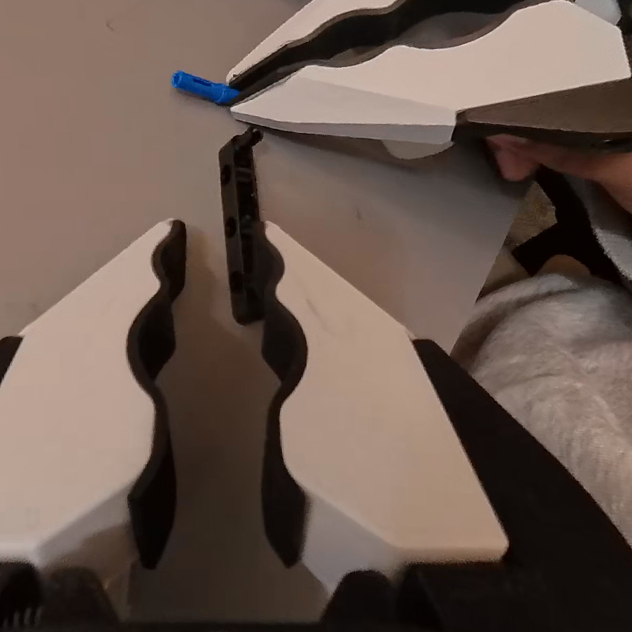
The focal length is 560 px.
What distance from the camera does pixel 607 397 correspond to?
24.1 cm

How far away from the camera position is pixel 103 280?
104 mm

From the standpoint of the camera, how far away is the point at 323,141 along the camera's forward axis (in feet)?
0.63

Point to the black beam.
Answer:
[240,239]

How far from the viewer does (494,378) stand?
0.24 m

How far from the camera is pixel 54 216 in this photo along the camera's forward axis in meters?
0.13

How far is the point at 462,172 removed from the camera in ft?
0.77

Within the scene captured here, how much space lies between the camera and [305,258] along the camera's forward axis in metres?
0.12

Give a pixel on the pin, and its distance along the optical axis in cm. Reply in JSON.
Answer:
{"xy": [200, 85], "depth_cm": 16.0}

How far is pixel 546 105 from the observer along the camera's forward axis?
0.486 ft
